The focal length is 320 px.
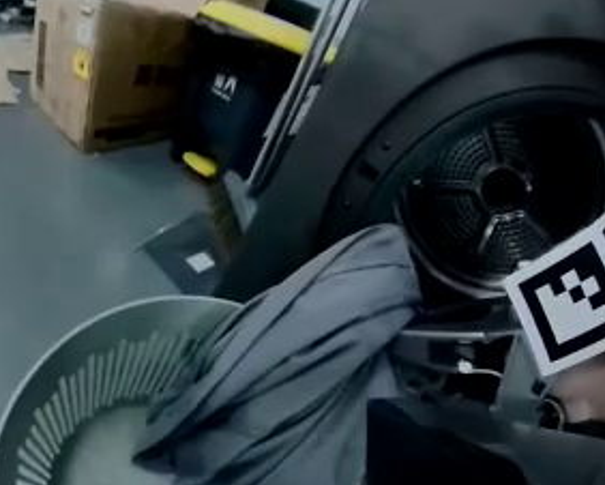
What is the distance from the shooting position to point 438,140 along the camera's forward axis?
0.982ft

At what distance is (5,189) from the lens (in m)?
0.58

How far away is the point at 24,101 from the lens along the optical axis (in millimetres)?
888

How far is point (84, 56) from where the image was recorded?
2.278 feet

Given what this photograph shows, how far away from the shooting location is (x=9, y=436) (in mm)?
154

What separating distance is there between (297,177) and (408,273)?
5.84 inches

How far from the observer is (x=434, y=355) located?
0.25 metres

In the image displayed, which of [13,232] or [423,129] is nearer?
[423,129]

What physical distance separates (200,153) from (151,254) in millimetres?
487

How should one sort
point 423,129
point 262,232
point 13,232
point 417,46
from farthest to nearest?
point 13,232 > point 262,232 > point 423,129 > point 417,46

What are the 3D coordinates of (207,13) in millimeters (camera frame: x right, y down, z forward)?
(-219, -650, 790)

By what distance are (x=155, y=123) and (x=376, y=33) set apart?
3.293ft

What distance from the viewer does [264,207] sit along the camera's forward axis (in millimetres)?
389

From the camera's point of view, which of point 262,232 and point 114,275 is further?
point 114,275

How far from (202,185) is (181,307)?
78.2cm

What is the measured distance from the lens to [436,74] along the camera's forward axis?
271 mm

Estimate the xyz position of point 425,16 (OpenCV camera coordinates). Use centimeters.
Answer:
(11.6, -18.4, 25.6)
